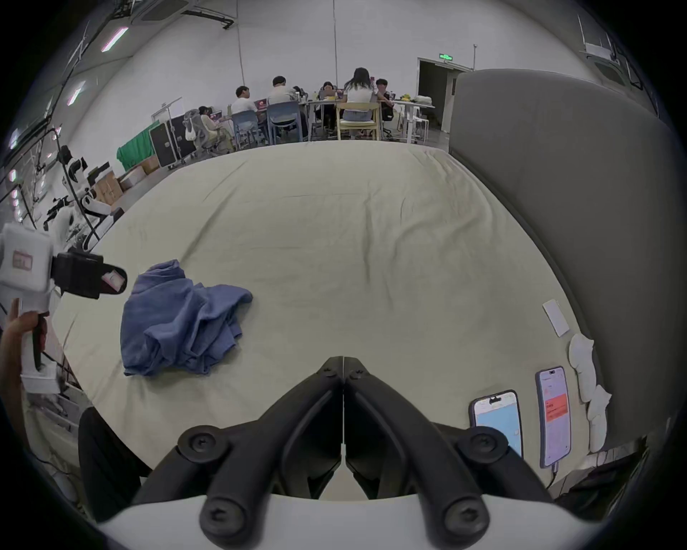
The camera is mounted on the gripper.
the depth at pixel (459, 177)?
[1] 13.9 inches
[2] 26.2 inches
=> [2] 26.2 inches
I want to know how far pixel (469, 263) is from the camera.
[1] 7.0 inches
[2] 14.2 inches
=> [2] 14.2 inches
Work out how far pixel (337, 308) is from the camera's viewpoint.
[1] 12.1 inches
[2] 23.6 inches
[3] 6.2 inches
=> [1] 12.1 inches
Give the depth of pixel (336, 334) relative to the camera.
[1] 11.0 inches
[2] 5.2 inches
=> [1] 11.0 inches
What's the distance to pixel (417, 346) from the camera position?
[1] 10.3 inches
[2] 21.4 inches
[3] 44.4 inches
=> [1] 10.3 inches
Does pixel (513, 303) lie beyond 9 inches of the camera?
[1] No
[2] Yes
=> [2] Yes
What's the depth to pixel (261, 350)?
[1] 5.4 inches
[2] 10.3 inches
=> [2] 10.3 inches
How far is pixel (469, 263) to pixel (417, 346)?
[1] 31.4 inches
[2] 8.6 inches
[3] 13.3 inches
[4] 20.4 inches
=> [2] 8.6 inches
